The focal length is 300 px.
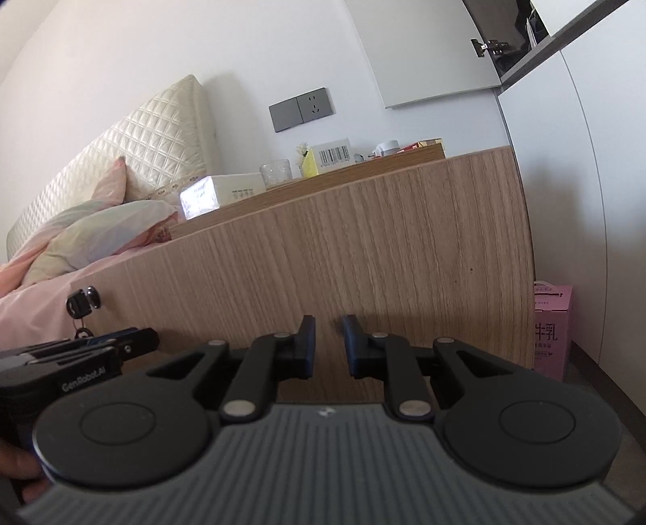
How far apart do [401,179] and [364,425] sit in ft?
0.321

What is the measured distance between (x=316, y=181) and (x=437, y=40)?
634 millimetres

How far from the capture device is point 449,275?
0.412ft

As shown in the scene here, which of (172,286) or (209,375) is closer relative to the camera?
(209,375)

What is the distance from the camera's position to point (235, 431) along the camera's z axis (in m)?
0.050

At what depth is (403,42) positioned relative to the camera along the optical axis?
64.4cm

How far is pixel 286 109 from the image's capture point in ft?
2.568

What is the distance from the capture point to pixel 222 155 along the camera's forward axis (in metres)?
0.849

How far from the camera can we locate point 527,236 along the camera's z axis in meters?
0.115

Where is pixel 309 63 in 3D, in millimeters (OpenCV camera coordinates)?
(-55, -543, 737)

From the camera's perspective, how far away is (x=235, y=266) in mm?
150

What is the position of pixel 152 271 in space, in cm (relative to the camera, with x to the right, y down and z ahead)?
(-11.2, 1.2, 16.7)

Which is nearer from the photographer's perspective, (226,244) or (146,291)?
(226,244)

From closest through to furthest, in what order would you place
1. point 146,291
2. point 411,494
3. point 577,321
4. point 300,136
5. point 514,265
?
point 411,494
point 514,265
point 146,291
point 577,321
point 300,136

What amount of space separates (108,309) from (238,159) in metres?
0.729

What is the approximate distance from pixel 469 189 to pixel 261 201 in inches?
11.64

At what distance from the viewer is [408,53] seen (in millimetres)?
651

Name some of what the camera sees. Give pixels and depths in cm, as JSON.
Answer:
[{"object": "key", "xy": [82, 303], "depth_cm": 19.9}, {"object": "pink carton", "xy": [551, 327], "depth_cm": 44.5}]
